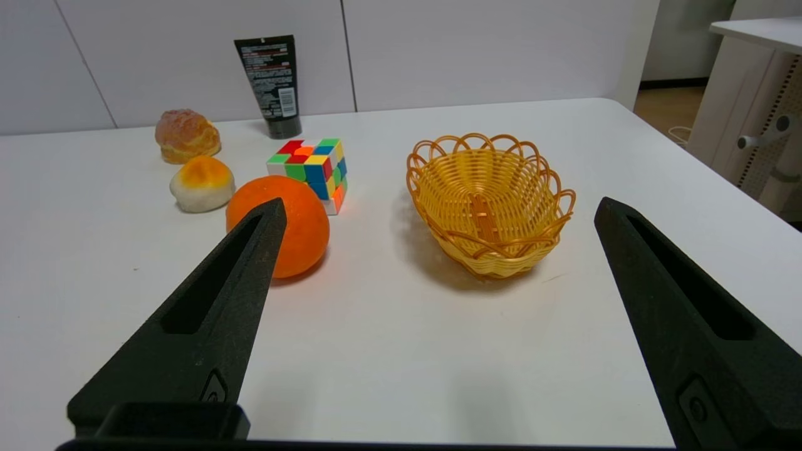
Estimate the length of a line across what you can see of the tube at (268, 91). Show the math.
Physical size ~ 13.2 cm
Edges: (264, 38), (273, 137)
Size in pixels = sqrt((273 - 264)**2 + (137 - 38)**2) = 99 px
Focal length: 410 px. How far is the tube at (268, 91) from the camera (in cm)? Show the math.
Depth = focal length * physical size / size in pixels = 410 * 13.2 / 99 = 54.7 cm
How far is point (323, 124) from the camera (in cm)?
61.3
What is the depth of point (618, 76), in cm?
61.2
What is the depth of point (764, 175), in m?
1.025
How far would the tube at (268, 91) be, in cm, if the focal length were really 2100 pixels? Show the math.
Depth = focal length * physical size / size in pixels = 2100 * 13.2 / 99 = 280.0 cm
